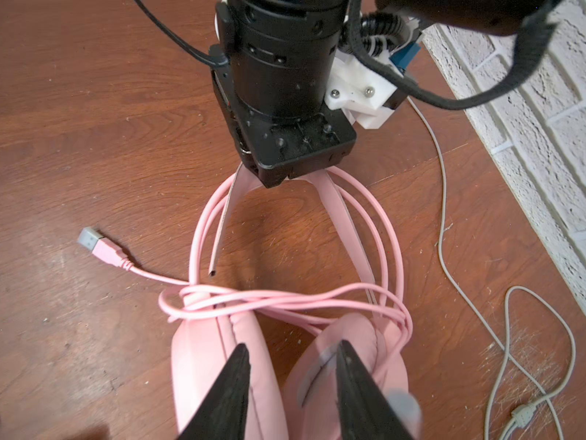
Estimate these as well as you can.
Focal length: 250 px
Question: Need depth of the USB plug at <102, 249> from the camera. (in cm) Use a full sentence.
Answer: The depth of the USB plug at <102, 249> is 22.8 centimetres.

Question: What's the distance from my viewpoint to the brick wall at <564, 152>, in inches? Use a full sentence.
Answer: The camera is separated from the brick wall at <564, 152> by 14.9 inches.

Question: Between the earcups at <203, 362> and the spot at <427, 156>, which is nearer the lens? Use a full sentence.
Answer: Of the spot at <427, 156> and the earcups at <203, 362>, the lower depth value goes to the earcups at <203, 362>.

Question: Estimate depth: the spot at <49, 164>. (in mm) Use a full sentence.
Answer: The range from the camera to the spot at <49, 164> is 235 millimetres.

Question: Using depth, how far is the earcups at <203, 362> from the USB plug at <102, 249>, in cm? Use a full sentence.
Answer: A straight line from the earcups at <203, 362> to the USB plug at <102, 249> would be 16.9 centimetres long.

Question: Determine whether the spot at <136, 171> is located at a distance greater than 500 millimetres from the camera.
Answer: no

